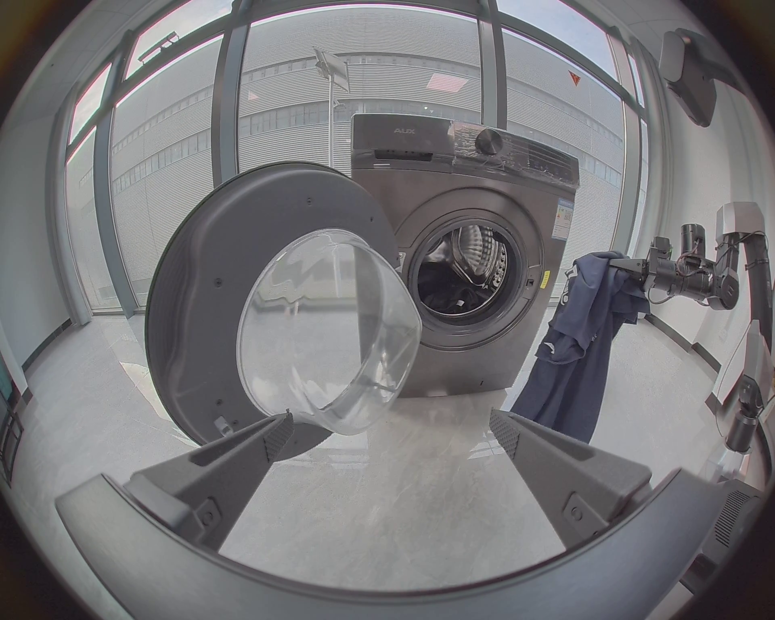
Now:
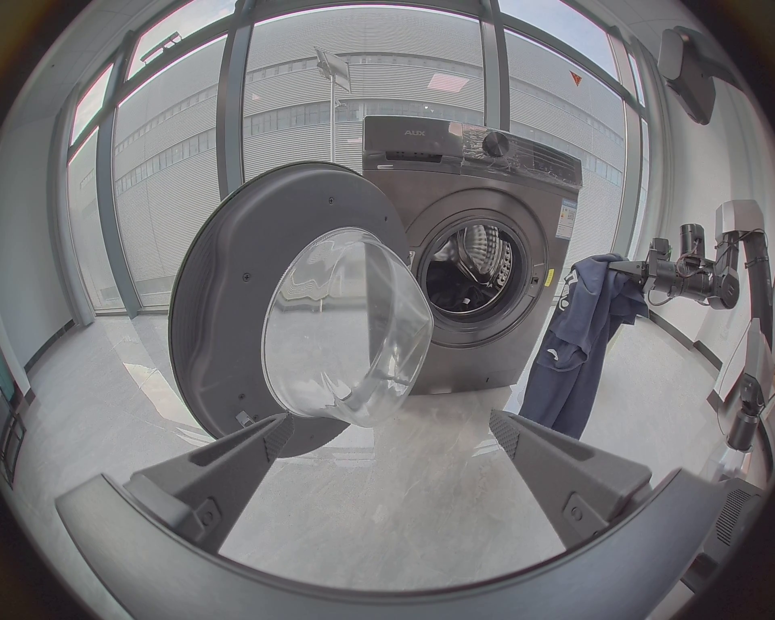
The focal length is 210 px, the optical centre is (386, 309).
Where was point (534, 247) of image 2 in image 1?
[529, 248]
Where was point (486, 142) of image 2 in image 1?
[478, 140]
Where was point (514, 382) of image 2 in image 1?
[510, 385]
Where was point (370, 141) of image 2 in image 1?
[359, 139]
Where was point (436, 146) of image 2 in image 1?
[427, 144]
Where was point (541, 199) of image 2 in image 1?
[536, 199]
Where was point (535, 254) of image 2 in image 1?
[530, 255]
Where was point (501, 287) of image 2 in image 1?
[496, 289]
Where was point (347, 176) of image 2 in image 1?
[328, 176]
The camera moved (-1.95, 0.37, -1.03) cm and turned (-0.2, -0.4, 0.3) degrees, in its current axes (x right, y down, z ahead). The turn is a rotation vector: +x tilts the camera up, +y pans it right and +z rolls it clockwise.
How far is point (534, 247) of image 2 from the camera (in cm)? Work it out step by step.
In image 1: (529, 248)
Lens distortion: too large to triangulate
Depth by eye ≈ 48.9 cm
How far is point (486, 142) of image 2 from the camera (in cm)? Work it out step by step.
In image 1: (478, 140)
Lens distortion: too large to triangulate
Depth by eye ≈ 35.3 cm
